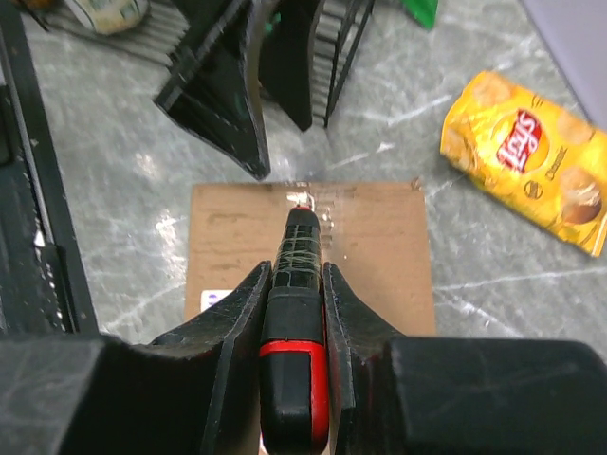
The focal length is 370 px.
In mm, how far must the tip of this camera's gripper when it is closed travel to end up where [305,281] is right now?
27

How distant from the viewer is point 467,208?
1.611 ft

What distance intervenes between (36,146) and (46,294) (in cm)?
20.1

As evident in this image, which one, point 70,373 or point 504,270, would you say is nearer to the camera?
point 70,373

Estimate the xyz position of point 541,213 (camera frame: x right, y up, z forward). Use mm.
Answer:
(292, 15, 467)

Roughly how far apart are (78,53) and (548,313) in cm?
72.6

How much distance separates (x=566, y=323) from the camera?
464 mm

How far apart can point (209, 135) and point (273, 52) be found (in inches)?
4.09

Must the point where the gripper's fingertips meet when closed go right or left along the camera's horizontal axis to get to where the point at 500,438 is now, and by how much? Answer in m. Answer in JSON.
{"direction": "right", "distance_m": 0.020}

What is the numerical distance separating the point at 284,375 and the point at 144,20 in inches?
23.54

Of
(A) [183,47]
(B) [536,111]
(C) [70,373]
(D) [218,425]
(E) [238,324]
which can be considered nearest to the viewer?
(C) [70,373]

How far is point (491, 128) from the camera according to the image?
19.07 inches

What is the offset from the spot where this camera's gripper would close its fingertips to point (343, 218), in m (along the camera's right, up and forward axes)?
(0.031, 0.024, 0.138)

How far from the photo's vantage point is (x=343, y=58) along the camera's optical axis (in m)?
0.52

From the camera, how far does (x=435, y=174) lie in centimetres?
49.9

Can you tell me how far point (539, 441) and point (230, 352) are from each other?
5.7 centimetres

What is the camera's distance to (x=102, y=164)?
1.605 feet

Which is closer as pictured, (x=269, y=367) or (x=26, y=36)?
(x=269, y=367)

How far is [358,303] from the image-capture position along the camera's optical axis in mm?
102

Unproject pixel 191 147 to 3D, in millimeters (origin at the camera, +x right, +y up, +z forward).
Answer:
(-160, 105, 497)

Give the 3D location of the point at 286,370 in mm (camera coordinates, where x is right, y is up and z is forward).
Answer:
(-6, -37, 95)

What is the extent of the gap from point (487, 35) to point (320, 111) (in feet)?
0.93

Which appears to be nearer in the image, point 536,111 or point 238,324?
point 238,324

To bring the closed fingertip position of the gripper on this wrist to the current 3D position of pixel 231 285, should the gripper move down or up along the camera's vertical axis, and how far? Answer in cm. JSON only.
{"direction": "down", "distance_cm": 2.6}

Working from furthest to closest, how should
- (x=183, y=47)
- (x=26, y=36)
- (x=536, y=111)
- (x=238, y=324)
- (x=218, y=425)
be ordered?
(x=26, y=36) > (x=536, y=111) > (x=183, y=47) > (x=238, y=324) > (x=218, y=425)

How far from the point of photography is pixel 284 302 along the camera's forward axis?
11.3cm

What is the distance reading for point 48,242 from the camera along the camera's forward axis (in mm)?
468
